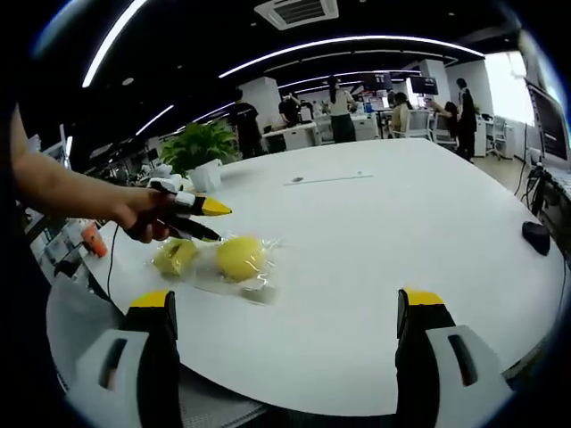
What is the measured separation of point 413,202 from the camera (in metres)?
0.355

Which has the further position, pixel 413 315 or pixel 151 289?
pixel 151 289

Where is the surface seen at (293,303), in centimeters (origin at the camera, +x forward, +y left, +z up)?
(23.2, -0.8, -12.6)

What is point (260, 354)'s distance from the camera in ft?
0.563

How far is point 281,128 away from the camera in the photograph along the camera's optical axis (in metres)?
3.906

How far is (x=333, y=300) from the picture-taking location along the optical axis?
22.1 centimetres

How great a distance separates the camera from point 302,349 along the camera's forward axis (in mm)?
170

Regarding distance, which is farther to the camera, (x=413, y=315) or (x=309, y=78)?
(x=309, y=78)

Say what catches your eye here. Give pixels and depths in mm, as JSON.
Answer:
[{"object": "table", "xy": [401, 223], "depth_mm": 311}]

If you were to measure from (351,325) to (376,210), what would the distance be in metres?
0.258

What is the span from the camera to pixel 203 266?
1.131 feet

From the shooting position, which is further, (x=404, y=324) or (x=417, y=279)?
(x=417, y=279)

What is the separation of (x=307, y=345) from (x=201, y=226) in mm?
279

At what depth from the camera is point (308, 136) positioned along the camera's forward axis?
3.261 m

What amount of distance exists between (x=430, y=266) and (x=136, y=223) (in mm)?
478

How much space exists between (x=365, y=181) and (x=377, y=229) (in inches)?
9.31

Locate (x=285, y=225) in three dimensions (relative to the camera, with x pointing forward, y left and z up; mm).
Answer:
(411, 4, -32)

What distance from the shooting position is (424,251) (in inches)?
9.29
